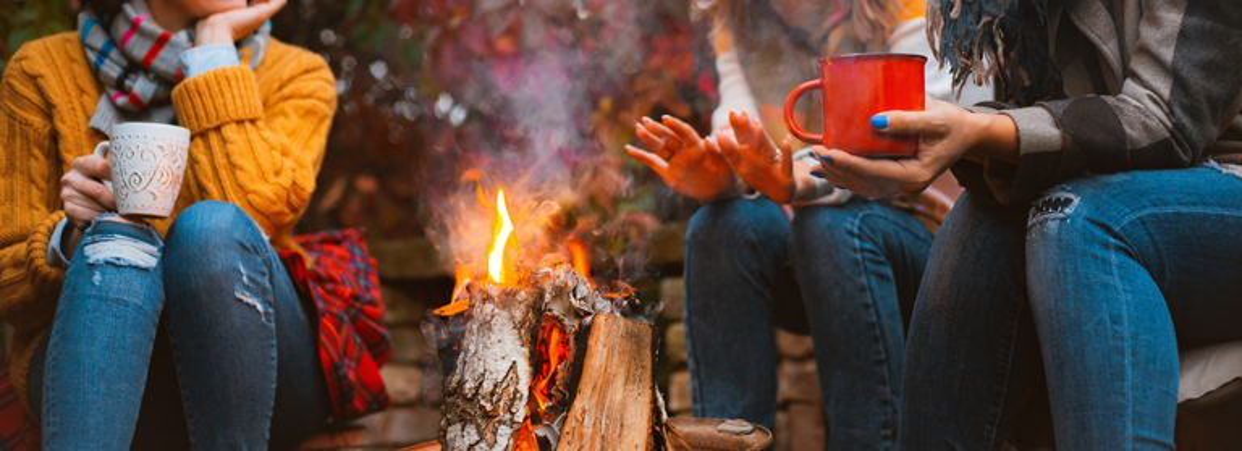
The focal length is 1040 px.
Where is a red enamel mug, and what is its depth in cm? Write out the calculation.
Location: (862, 102)
Opposite edges: (786, 126), (922, 83)
Size in pixels = √((922 − 786)² + (126 − 83)²) = 143 px
Actual size ≈ 12.4 cm
Distance from the camera = focal length × actual size ÷ size in pixels = 1040 × 12.4 ÷ 143 = 90.2 cm
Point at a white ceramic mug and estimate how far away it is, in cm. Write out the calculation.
Location: (146, 167)
Opposite edges: (144, 215), (147, 123)
Size in pixels = √((147 − 144)² + (215 − 123)²) = 92 px
Actual size ≈ 9.7 cm
Distance from the camera = focal length × actual size ÷ size in pixels = 1040 × 9.7 ÷ 92 = 109.7 cm
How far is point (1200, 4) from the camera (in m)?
0.899
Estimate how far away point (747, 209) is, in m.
1.312
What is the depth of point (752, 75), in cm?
151.9
